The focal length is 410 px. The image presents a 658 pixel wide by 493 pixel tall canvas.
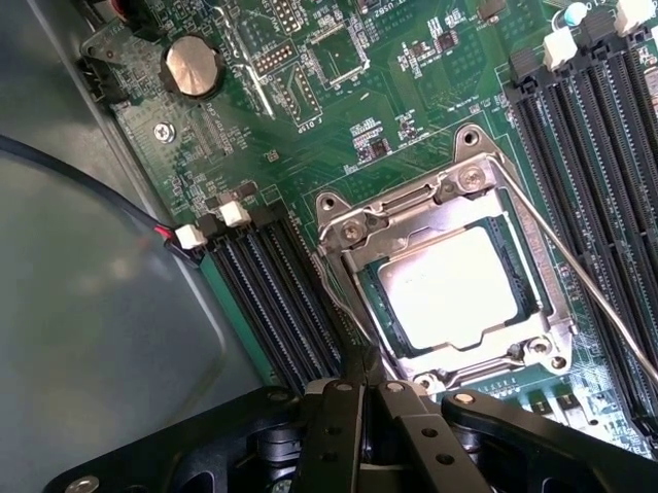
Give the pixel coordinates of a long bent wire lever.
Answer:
(592, 282)

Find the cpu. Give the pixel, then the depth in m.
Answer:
[453, 290], 0.151 m

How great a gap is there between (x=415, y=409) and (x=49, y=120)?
0.146 meters

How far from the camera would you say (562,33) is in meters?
0.115

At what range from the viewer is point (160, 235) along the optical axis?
16.2 centimetres

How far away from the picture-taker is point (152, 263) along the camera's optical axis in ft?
0.505

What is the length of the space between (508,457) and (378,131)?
109 millimetres

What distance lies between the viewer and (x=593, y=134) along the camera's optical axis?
13.4 cm

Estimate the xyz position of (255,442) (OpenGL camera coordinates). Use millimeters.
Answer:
(-18, -47, -97)

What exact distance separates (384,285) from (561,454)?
8.4cm

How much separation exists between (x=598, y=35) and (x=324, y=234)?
4.07 inches

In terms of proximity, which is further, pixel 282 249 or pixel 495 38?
pixel 282 249

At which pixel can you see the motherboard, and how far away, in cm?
(340, 134), 15.1 cm

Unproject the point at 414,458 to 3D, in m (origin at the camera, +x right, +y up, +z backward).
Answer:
(0.016, -0.041, -0.076)

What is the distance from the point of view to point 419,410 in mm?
99

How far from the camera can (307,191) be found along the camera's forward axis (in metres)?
0.159

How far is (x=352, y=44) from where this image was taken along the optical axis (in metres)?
0.142

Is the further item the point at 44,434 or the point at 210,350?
the point at 210,350

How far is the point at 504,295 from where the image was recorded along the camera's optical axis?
5.87 inches
